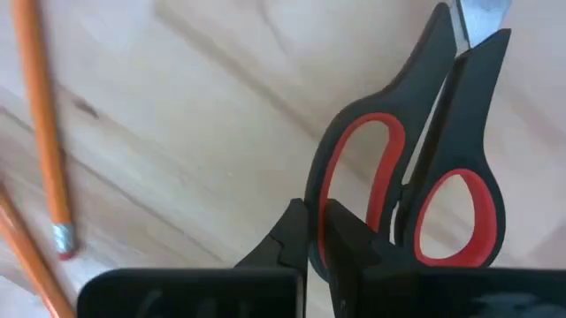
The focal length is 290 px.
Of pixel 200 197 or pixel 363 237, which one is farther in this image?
pixel 200 197

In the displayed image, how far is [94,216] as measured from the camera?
14.4 centimetres

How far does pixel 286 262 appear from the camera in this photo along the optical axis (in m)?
0.06

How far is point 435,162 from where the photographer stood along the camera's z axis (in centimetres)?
10.4

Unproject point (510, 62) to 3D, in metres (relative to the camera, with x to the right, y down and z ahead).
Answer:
(0.101, -0.044, 0.128)

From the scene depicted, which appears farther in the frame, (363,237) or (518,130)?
(518,130)

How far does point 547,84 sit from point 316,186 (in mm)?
121

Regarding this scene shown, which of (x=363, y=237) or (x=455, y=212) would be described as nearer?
(x=363, y=237)

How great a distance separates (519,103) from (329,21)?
0.313 ft

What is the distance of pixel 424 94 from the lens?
10.1 centimetres

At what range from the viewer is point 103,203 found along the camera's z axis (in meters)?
0.14

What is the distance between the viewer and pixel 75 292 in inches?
6.01

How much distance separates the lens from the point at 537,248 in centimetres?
14.6

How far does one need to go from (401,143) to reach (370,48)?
5.0cm

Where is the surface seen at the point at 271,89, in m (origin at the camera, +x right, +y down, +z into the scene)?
(-0.006, -0.033, 0.131)

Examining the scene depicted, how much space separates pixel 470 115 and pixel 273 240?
8.5cm

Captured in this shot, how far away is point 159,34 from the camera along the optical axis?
0.415 feet
